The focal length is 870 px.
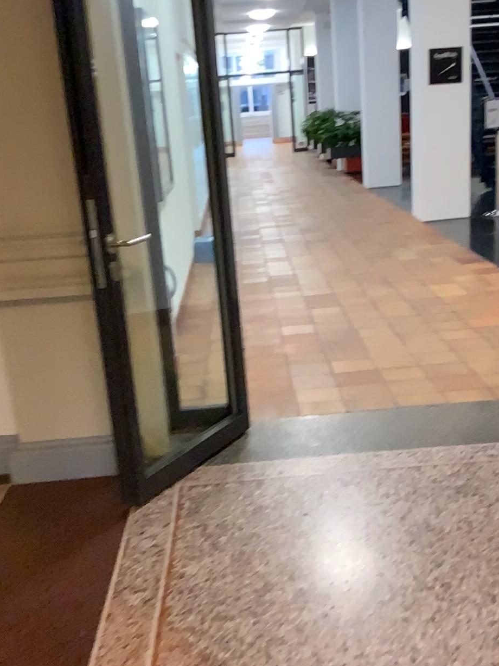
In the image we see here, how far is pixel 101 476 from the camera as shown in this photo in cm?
377

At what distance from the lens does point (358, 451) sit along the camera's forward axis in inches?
151

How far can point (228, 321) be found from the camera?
3.87 m

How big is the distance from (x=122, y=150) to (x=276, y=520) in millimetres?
1656

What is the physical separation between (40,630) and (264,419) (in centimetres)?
187

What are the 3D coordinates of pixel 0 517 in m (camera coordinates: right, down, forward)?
(-1.00, 0.74, 3.48)

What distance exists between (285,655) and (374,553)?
2.10 feet

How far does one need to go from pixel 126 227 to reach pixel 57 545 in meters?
1.34

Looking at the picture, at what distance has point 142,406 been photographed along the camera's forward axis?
4063mm

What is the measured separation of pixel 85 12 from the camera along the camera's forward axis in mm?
3433

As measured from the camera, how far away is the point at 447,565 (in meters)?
2.83

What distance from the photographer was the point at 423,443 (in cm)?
387

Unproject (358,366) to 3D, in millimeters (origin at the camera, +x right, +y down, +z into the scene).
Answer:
(622, 191, 4933)

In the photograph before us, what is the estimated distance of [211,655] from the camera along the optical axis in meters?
2.45

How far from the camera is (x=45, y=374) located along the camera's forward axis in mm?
3697

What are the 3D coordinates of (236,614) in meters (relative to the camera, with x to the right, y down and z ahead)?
(-0.04, 0.87, 2.64)
